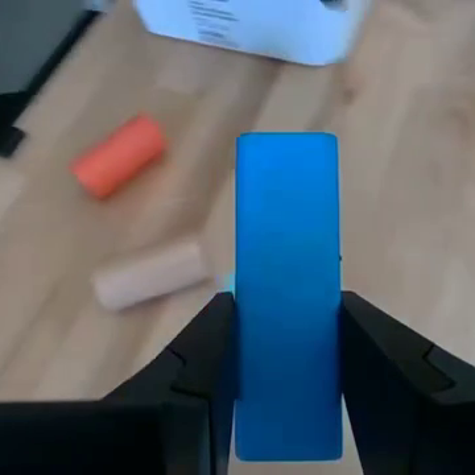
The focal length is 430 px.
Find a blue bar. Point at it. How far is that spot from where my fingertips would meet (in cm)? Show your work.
Where the fingertips would meet: at (285, 313), depth ~ 10.9 cm
Blue bar: at (288, 414), depth ~ 9.1 cm
Ahead = object depth - fingertip depth = 9.1 - 10.9 = -1.8 cm
Right of the fingertips ~ -0.1 cm
Down from the fingertips ~ 1.9 cm
Distance = sqrt(ahead**2 + right**2 + down**2) = sqrt((-1.8)**2 + (-0.1)**2 + 1.9**2) = 2.6 cm
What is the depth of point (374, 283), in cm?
23.6
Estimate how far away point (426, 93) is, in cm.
29.1
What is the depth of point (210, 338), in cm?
7.9
